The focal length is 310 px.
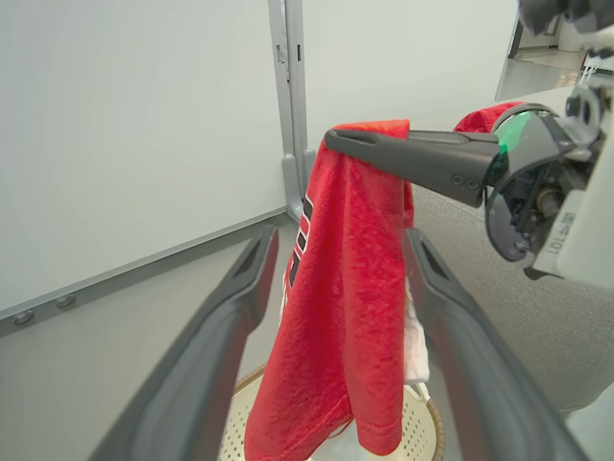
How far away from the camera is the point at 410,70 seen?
0.938m

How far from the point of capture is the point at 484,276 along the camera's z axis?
0.417m

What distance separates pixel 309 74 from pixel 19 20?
0.540 metres

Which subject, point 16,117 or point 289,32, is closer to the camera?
point 16,117

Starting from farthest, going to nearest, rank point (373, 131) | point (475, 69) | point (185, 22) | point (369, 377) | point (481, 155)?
point (475, 69) → point (185, 22) → point (369, 377) → point (373, 131) → point (481, 155)

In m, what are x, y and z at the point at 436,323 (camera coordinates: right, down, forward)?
(0.033, 0.024, 0.079)

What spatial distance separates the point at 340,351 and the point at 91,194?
2.139 feet

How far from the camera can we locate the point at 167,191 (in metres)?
0.729

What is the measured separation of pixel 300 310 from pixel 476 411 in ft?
0.431

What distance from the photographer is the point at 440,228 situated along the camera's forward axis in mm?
465

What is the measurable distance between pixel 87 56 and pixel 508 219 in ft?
2.240

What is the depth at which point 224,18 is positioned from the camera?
2.031 feet

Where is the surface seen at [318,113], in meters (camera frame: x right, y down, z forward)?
(0.032, -0.315, 0.839)

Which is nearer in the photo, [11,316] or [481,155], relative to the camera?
[481,155]

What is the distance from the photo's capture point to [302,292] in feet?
0.589

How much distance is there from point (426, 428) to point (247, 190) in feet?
2.120

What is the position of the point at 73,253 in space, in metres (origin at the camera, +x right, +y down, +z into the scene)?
(-0.487, 0.047, 0.686)

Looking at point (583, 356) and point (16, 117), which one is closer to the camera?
point (583, 356)

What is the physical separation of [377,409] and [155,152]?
0.663 m

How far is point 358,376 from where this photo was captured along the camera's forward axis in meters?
0.187

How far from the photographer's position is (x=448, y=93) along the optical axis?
3.551 ft

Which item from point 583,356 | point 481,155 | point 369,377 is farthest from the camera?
point 583,356

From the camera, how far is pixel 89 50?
1.761 feet
